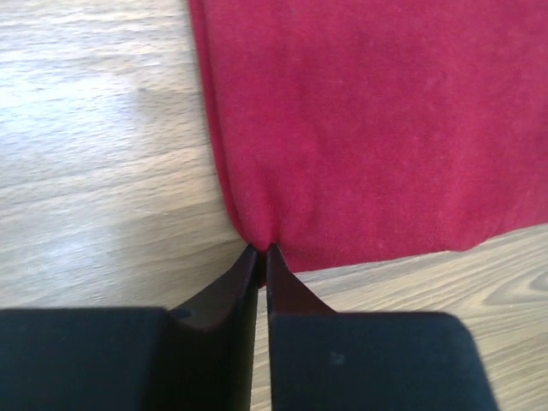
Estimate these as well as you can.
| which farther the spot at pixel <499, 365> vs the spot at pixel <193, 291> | the spot at pixel <499, 365> |
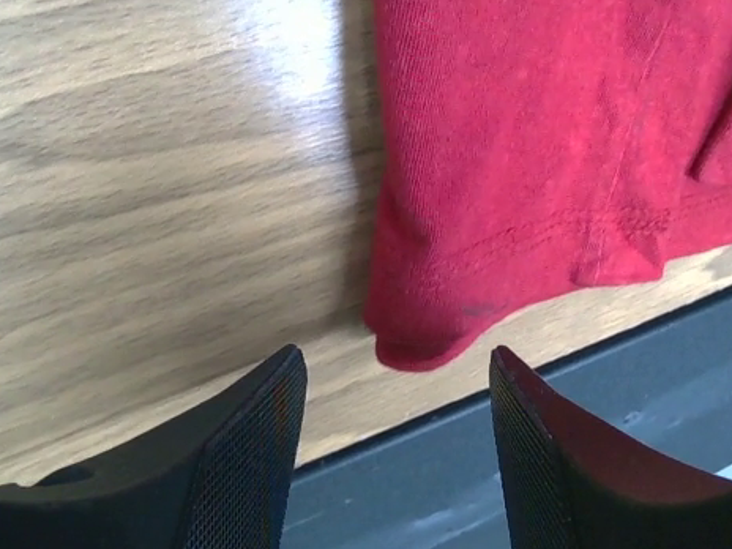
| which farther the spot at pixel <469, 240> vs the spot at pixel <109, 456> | the spot at pixel <469, 240> |
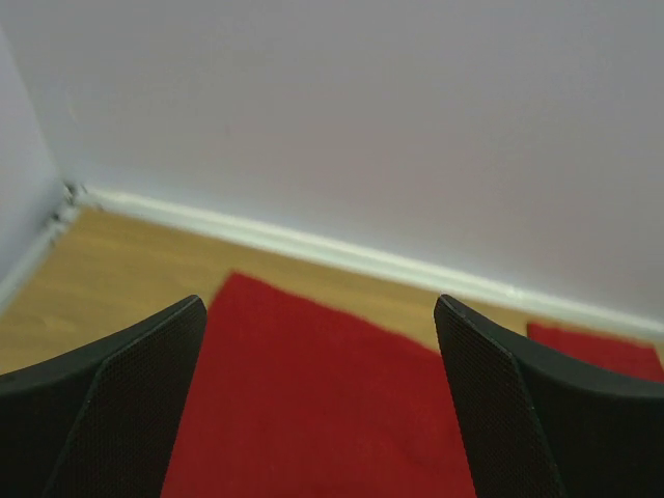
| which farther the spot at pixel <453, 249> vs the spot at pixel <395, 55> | the spot at pixel <453, 249> |
